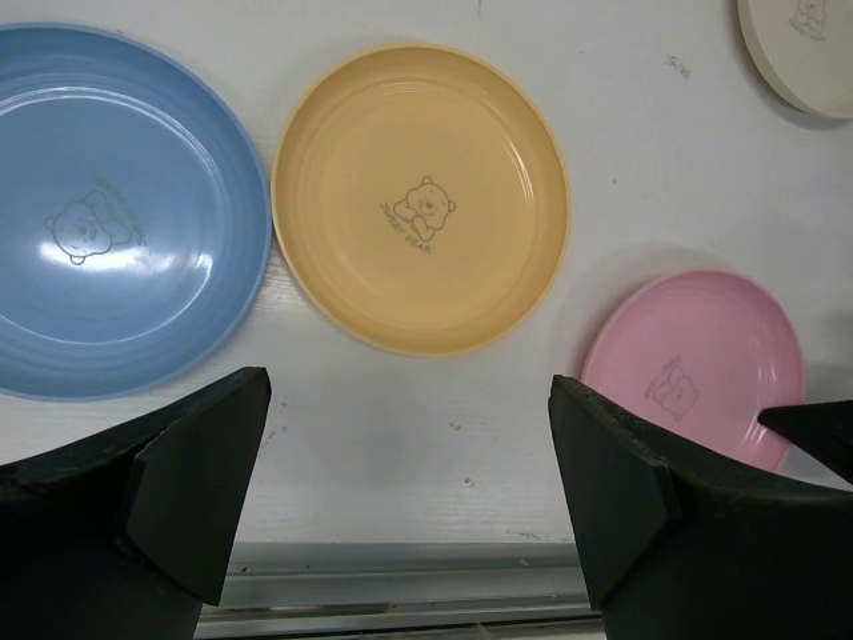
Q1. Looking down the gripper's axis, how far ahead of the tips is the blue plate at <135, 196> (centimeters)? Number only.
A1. 16.3

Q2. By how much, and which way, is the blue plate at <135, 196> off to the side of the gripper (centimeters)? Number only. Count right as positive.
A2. -16.3

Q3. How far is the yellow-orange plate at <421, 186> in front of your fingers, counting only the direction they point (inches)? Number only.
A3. 8.4

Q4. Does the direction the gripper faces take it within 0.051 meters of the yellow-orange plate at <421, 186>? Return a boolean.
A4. False

